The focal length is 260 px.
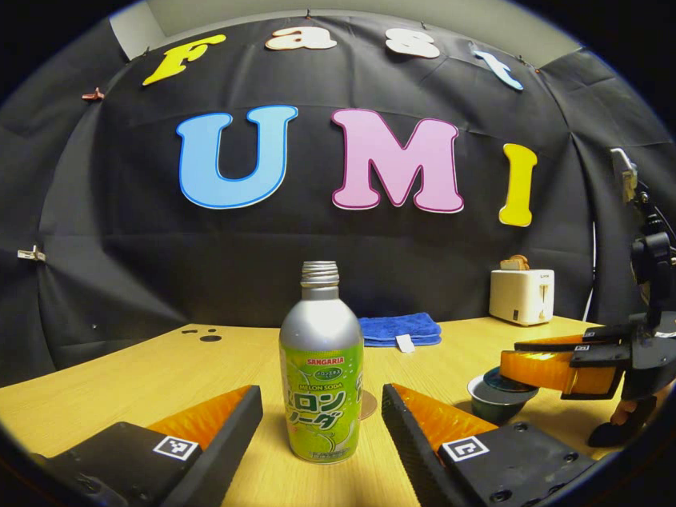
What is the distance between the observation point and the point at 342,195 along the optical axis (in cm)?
58.2

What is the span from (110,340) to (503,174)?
1.338 m

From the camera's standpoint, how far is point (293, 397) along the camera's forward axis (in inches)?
5.86

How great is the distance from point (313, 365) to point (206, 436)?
3.51 inches

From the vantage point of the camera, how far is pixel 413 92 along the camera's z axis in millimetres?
611

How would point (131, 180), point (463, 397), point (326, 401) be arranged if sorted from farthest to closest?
point (131, 180) > point (463, 397) > point (326, 401)

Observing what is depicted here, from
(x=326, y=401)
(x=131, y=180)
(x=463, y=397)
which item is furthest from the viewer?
(x=131, y=180)

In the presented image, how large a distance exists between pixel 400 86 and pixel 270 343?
0.861 m

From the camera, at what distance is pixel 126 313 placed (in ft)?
1.701

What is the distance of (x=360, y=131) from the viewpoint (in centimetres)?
59.0

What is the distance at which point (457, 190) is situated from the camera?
0.628m

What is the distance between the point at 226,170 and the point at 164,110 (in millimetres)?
370

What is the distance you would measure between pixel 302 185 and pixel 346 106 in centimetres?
29.1

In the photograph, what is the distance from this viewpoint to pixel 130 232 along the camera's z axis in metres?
0.530

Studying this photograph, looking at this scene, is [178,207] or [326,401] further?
[178,207]

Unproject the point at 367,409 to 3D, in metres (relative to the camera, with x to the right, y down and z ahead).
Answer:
(0.035, 0.193, 0.230)

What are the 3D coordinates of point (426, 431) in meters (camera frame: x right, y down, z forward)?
(0.037, 0.079, 0.074)

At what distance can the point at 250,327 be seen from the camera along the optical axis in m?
0.585

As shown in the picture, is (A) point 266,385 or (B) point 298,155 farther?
(B) point 298,155

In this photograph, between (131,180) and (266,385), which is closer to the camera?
(266,385)

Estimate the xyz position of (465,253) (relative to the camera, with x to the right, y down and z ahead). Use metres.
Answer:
(0.344, -0.004, 0.631)

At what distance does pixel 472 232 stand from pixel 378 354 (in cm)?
45.7

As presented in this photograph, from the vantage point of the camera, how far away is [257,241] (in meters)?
0.576
